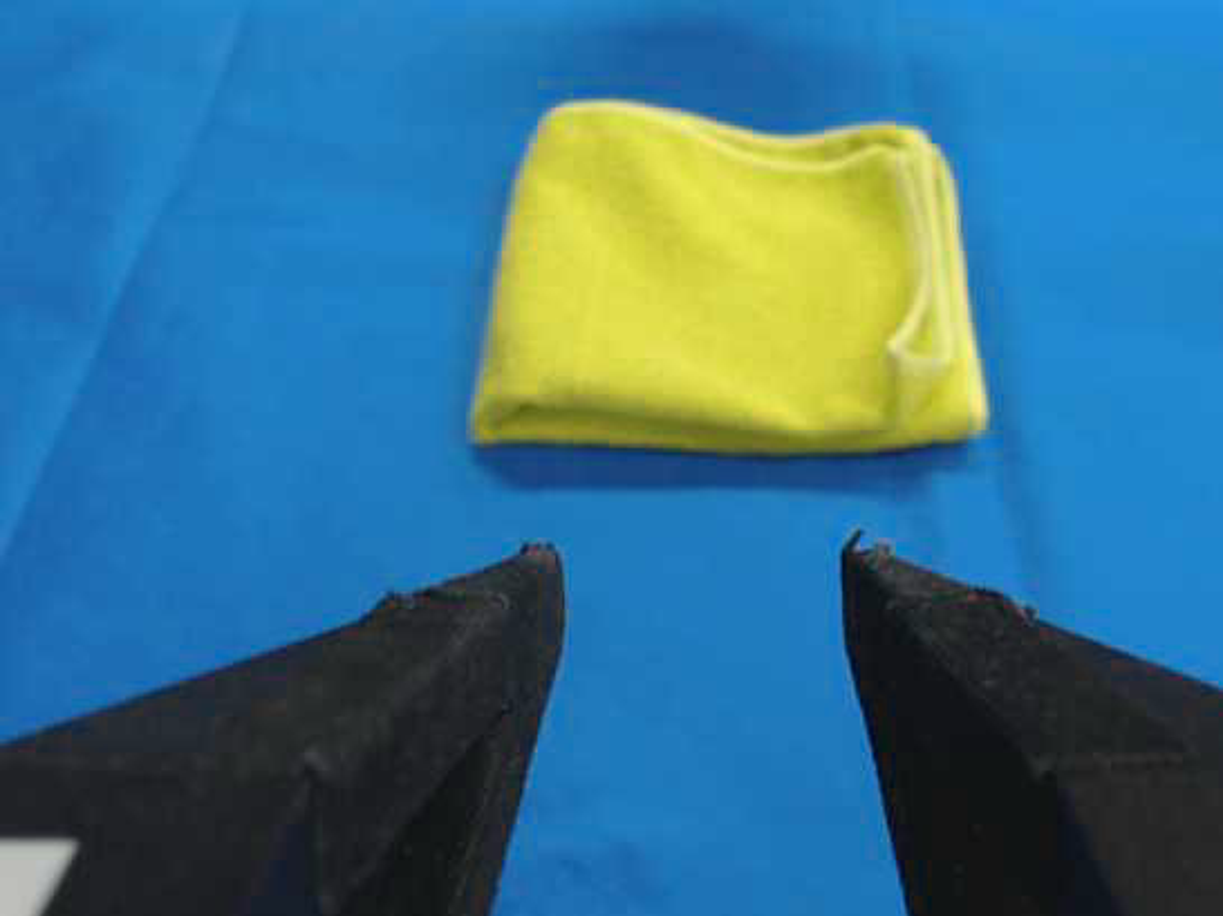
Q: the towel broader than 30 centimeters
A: no
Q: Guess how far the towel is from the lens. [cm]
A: 44 centimeters
